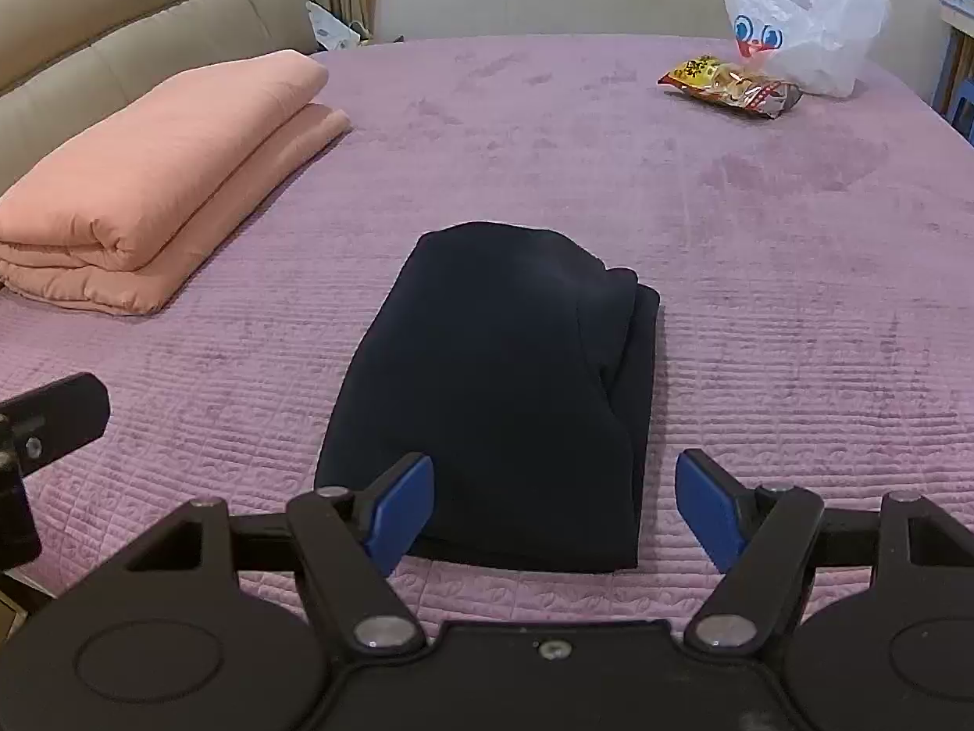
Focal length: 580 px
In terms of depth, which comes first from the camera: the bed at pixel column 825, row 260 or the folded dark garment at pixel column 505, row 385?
the folded dark garment
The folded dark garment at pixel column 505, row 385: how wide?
246 mm
